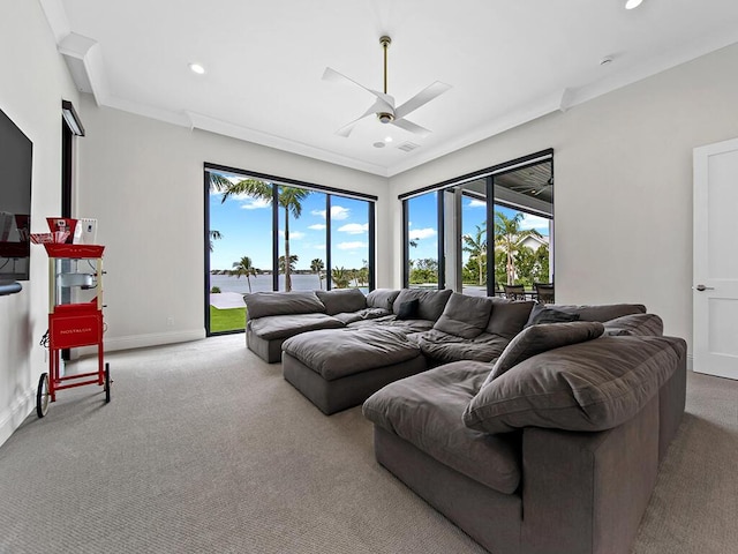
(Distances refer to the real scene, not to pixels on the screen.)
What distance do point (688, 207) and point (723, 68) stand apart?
1.27 meters

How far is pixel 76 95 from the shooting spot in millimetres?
3633

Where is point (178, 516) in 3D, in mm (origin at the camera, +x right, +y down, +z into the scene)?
(-804, 1008, 1326)

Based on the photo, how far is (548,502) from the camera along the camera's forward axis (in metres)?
0.98

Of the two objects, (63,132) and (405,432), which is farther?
(63,132)

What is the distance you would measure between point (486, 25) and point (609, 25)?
1.10m

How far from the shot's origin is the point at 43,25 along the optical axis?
2545mm

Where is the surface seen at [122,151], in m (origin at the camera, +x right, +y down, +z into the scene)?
(-3.17, -1.61, 4.05)

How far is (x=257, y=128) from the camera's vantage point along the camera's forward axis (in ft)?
15.8

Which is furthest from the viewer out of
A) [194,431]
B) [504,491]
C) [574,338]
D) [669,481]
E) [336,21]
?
[336,21]

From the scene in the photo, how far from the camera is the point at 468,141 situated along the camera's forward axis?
501 centimetres

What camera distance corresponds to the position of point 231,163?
489 cm

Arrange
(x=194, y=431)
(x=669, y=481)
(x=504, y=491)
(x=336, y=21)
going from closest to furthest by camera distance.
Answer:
(x=504, y=491)
(x=669, y=481)
(x=194, y=431)
(x=336, y=21)

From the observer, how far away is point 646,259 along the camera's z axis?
3.41 metres

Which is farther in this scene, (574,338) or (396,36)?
(396,36)

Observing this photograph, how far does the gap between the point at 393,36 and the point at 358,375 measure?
3.04 m

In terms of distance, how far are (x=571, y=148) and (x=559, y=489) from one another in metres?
4.24

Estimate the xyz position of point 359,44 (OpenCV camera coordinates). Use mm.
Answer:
(-94, -2227, 3016)

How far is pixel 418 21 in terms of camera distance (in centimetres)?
273

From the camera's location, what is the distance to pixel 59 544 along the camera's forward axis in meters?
1.19

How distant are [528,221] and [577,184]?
1005 mm

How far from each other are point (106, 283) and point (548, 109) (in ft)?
19.7

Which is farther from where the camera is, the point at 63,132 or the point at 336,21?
the point at 63,132
